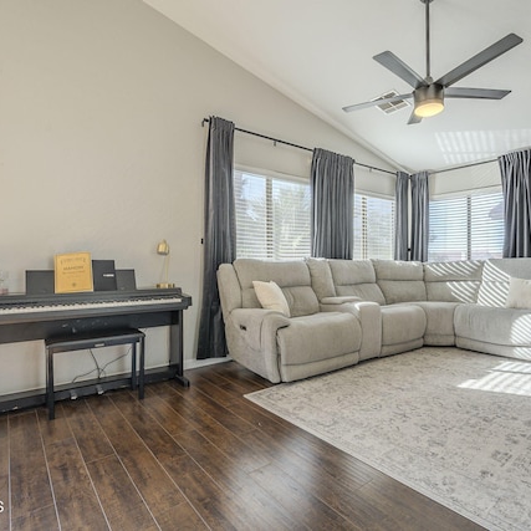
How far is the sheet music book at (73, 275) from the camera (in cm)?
275.0
